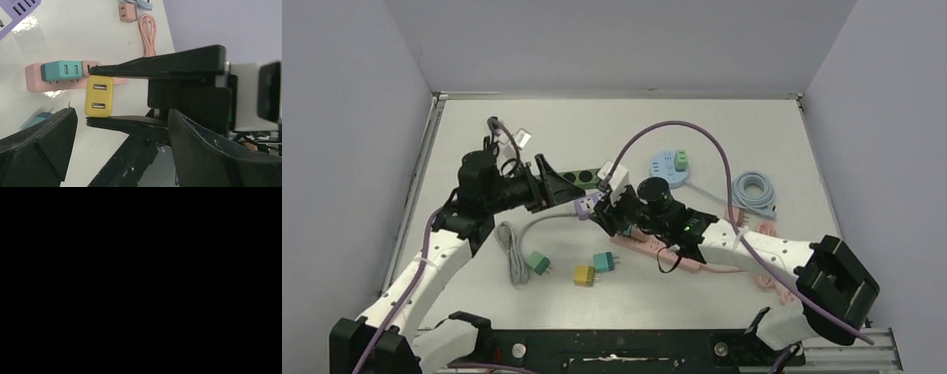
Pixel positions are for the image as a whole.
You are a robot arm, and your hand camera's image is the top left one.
nearest to cam (the small pink plug seen at 126,12|the teal plug seen at 62,72):
teal plug
the small pink plug seen at 126,12 grasp width (mm):
45
the pink power strip seen at 33,76 depth (mm):
295
